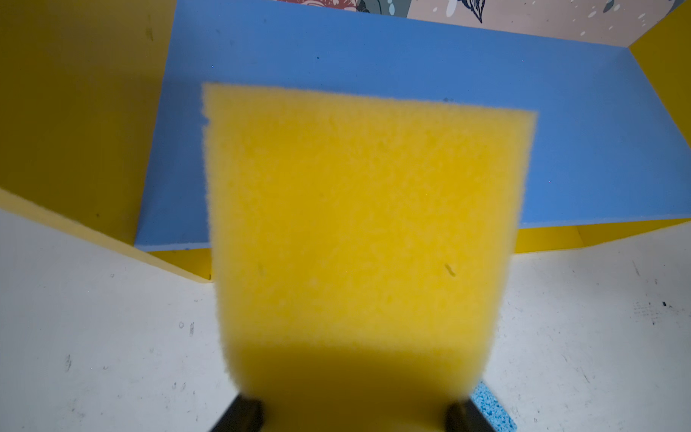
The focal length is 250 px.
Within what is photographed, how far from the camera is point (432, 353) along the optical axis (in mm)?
66

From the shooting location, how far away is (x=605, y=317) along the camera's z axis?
338 millimetres

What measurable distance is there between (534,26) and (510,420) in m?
0.588

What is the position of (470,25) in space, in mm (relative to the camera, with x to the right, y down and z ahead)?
(221, -315, 441)

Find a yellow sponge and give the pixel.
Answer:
[365, 233]

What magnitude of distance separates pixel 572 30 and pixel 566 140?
0.432 meters

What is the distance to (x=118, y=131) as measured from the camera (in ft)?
0.428

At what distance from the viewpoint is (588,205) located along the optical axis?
207 millimetres

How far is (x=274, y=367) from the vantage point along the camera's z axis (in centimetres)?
6.4

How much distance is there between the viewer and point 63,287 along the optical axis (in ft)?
0.815

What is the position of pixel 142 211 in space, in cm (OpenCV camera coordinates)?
(-11.5, -0.3, 14.7)

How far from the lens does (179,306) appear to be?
26.0 cm

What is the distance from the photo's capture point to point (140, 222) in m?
0.145

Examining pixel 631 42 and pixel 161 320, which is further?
pixel 631 42

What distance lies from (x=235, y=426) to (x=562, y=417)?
39.0cm

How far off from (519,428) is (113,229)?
39.7 centimetres

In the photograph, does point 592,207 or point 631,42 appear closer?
point 592,207

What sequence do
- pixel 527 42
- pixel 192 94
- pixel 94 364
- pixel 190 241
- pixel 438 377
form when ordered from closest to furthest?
pixel 438 377 < pixel 190 241 < pixel 192 94 < pixel 94 364 < pixel 527 42
